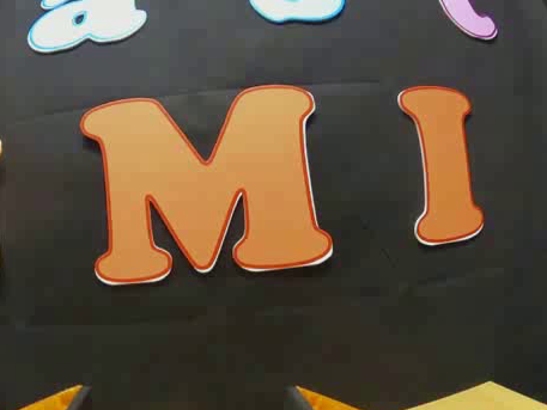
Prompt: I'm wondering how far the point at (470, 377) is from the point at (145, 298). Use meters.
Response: 0.725 meters

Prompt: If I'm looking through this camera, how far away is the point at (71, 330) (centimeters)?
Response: 59.5 centimeters

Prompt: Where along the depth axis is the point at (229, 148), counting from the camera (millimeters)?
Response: 668 millimeters

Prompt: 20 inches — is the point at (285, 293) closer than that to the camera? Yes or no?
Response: no

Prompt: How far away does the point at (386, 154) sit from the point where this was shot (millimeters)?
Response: 733 millimeters

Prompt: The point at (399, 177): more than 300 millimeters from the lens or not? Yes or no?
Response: yes

